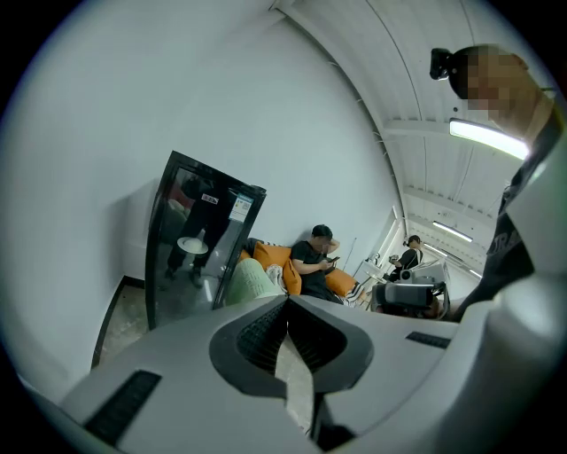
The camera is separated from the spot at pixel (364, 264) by 283.1 cm.
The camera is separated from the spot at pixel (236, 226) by 53.0 cm.
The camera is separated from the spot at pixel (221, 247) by 52.8 cm.
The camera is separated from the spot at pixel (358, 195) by 185.4 cm.
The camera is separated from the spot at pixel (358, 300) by 163.2 cm.
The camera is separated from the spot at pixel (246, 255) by 104.5 cm.
